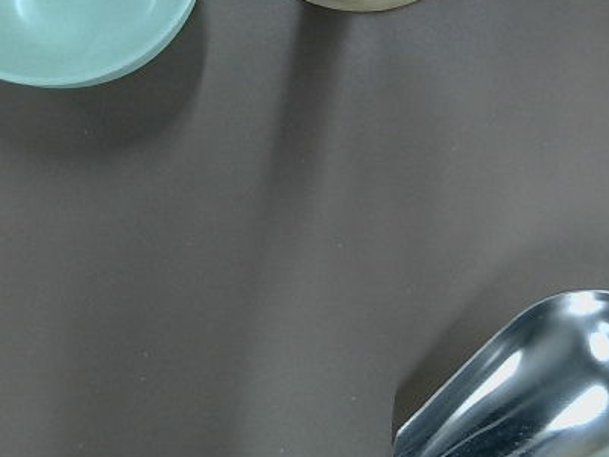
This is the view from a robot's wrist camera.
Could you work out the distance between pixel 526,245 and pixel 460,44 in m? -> 0.110 m
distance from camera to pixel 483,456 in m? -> 0.338 m
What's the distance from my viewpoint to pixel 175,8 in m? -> 0.326 m
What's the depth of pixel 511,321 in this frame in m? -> 0.356 m
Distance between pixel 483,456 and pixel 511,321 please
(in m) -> 0.069 m
